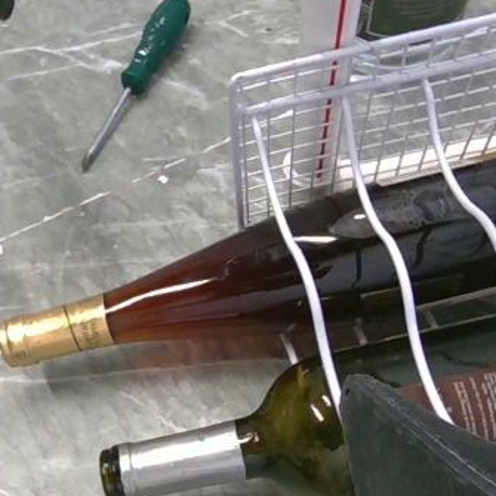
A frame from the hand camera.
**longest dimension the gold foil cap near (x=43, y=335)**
6.1 cm

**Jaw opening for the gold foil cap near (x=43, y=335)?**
2.6 cm

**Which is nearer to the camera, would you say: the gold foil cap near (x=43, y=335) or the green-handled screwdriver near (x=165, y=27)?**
the gold foil cap

